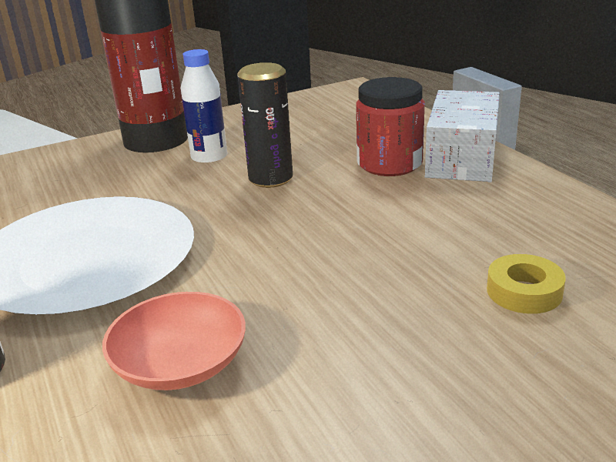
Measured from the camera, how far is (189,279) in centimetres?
64.4

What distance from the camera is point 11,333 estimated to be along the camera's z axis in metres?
0.585

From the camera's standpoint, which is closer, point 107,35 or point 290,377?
point 290,377

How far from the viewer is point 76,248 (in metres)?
0.696

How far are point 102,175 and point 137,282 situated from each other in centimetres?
28.2

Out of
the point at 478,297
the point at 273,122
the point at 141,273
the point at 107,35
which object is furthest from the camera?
the point at 107,35

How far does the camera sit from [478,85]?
232.1 cm

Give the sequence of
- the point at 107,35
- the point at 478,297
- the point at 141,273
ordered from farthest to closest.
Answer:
the point at 107,35
the point at 141,273
the point at 478,297

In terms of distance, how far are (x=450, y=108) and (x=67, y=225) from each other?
45.2cm

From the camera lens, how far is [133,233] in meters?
0.716

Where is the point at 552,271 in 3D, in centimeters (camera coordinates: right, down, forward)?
(20.9, 3.5, 59.0)

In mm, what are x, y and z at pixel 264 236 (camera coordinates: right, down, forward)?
(-44, 6, 704)

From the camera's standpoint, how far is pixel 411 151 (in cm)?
79.5

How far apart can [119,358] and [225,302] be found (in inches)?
3.64

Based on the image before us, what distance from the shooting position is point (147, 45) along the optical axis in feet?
2.773

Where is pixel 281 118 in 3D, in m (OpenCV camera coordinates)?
(-0.029, -0.124, 0.763)

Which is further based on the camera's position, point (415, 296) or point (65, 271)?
point (65, 271)

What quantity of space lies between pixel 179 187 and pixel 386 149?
9.74 inches

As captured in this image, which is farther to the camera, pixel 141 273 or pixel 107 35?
pixel 107 35

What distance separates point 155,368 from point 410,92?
42.3cm

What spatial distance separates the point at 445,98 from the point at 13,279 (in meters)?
0.528

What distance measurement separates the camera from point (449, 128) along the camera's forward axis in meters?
0.765

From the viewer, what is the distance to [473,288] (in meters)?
0.607
